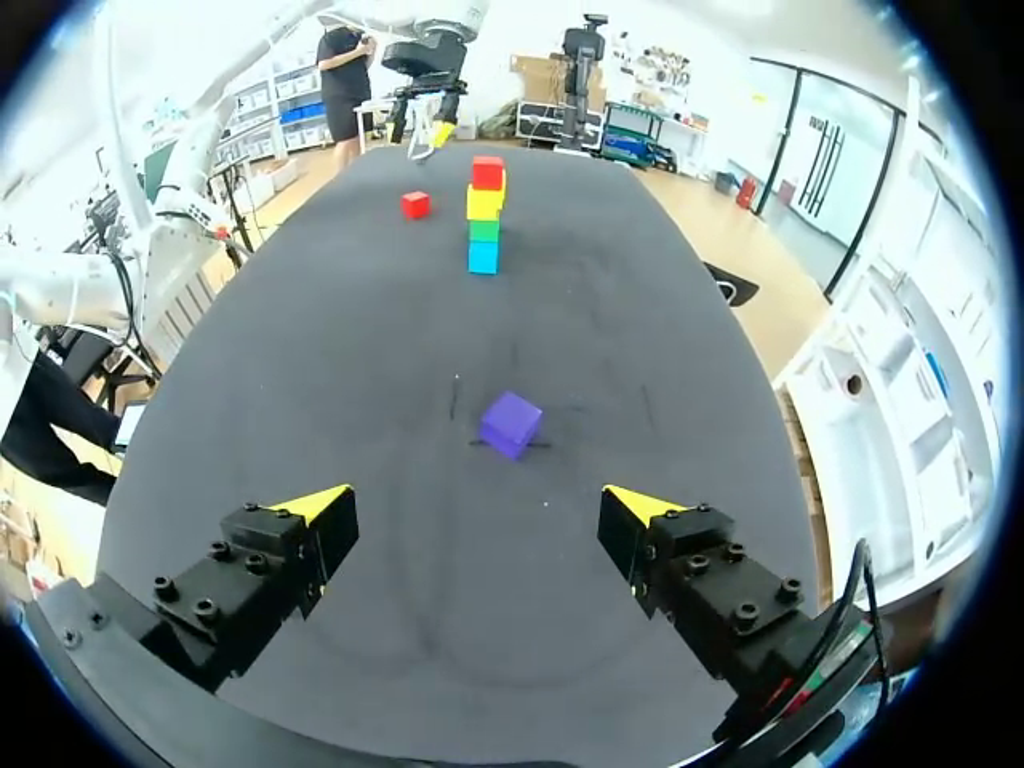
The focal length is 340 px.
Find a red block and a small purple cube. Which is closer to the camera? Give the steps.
Red block: at (488, 168), depth ≈ 28.9 cm
Small purple cube: at (509, 423), depth ≈ 21.3 cm
Compare the depths: 21.3 < 28.9
Answer: small purple cube
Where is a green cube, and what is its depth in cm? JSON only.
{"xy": [482, 231], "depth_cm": 33.0}
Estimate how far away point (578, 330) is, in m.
0.31
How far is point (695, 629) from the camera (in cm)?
4.5
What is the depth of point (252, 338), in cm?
29.3
